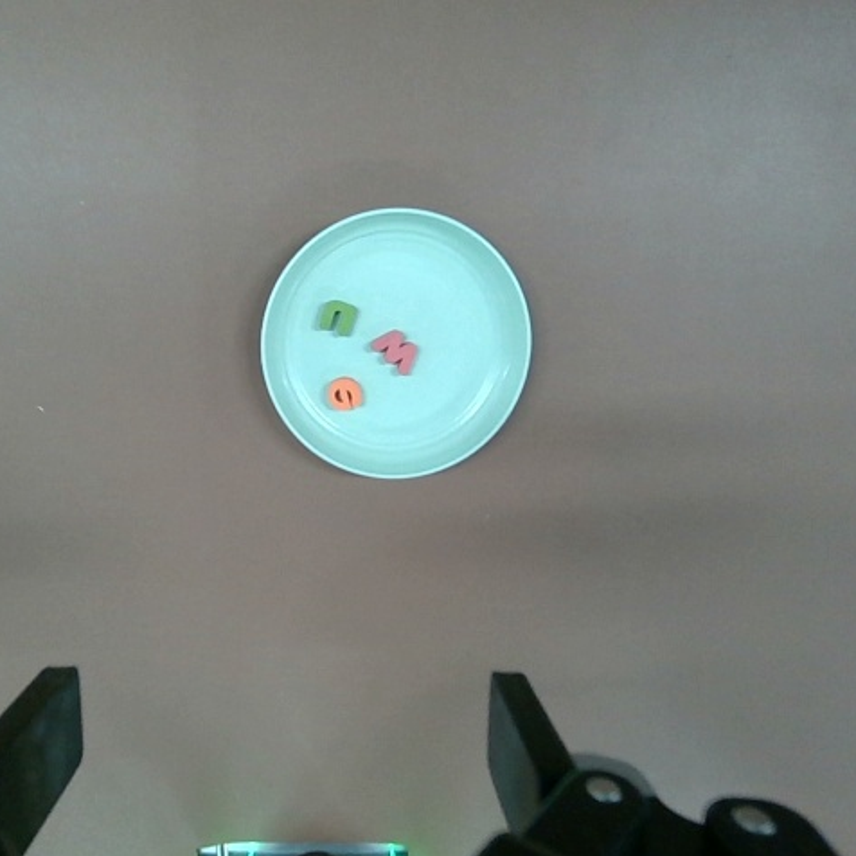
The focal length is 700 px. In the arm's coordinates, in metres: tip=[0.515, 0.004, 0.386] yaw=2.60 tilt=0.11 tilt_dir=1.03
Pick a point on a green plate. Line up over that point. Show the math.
Green plate: at (477, 270)
Spot straight below the gripper: (317, 402)
Offset right in the image ≈ 0.118 m
Offset up in the image ≈ 0.098 m
Image right, in the arm's axes = (cos(yaw), sin(yaw)) = (cos(2.60), sin(2.60)) = (-0.857, 0.516)
Image up, in the arm's axes = (-sin(yaw), cos(yaw)) = (-0.516, -0.857)
Move = offset right × image right + offset up × image up = 0.118 × (-0.857, 0.516) + 0.098 × (-0.516, -0.857) = (-0.152, -0.023) m
Target = tip + move = (0.515, 0.004) + (-0.152, -0.023) = (0.363, -0.019) m
Length of the move = √((-0.152)² + (-0.023)²) = 0.154 m
Lined up before moving (within 0.02 m)? 0.154 ≥ 0.02, so no
